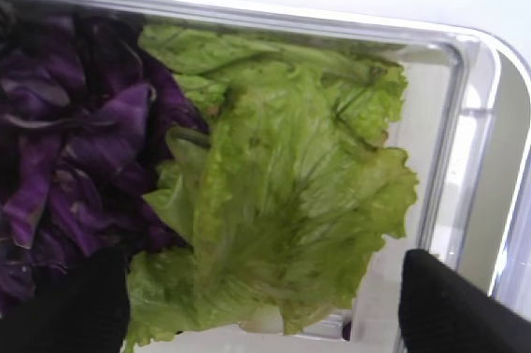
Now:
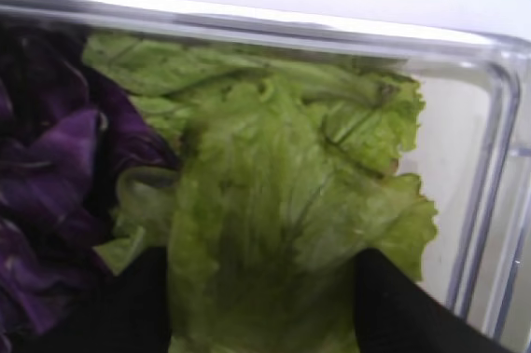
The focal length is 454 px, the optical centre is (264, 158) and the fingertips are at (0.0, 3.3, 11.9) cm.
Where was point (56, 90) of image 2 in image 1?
[117, 69]
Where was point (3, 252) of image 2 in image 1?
[69, 199]
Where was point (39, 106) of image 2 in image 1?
[102, 82]
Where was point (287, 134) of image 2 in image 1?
[307, 108]
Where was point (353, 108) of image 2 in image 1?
[350, 86]
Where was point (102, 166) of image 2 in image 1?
[150, 130]
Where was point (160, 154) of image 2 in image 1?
[195, 122]
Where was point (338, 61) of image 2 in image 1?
[338, 48]
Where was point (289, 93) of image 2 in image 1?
[312, 76]
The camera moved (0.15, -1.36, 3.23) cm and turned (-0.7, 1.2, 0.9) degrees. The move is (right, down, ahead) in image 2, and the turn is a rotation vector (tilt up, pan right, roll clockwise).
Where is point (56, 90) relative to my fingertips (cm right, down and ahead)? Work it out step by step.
Match in image 1: (117, 69)
Lens distortion: small
With the camera's turn undone = (117, 69) rotated by (0.7, -1.2, -0.9) degrees = (105, 65)
Parallax in x = 105 − 56 = 49 px
Pixels from centre = 105 − 264 = -159 px
Depth = (focal length × move right − pixels from centre × move ahead) ÷ parallax = (454 × 0.15 − (-159) × 3.23) ÷ 49 = (68.1 − (-513.57)) ÷ 49 = 581.67 ÷ 49 = 11.9 cm
Right of the camera = (x − centre x) × depth ÷ focal length = (56 − 264) × 11.9 ÷ 454 = -5.5 cm
Down from the camera = (y − centre y) × depth ÷ focal length = (90 − 158) × 11.9 ÷ 454 = -1.8 cm
Offset = (right, down, depth) − fingertips = (-5.5, -1.8, 11.9) − (0.0, 3.3, 11.9) = (-5.5, -5.1, 0.0) cm
Between the fingers? no
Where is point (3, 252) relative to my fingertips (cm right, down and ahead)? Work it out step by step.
Match in image 1: (69, 199)
Lens distortion: small
With the camera's turn undone = (69, 199) rotated by (0.7, -1.2, -0.9) degrees = (58, 197)
Parallax in x = 58 − 3 = 55 px
Pixels from centre = 58 − 264 = -206 px
Depth = (focal length × move right − pixels from centre × move ahead) ÷ parallax = (454 × 0.15 − (-206) × 3.23) ÷ 55 = (68.1 − (-665.38)) ÷ 55 = 733.48 ÷ 55 = 13.3 cm
Right of the camera = (x − centre x) × depth ÷ focal length = (3 − 264) × 13.3 ÷ 454 = -7.6 cm
Down from the camera = (y − centre y) × depth ÷ focal length = (252 − 158) × 13.3 ÷ 454 = 2.8 cm
Offset = (right, down, depth) − fingertips = (-7.6, 2.8, 13.3) − (0.0, 3.3, 11.9) = (-7.6, -0.5, 1.4) cm
Between the fingers? no
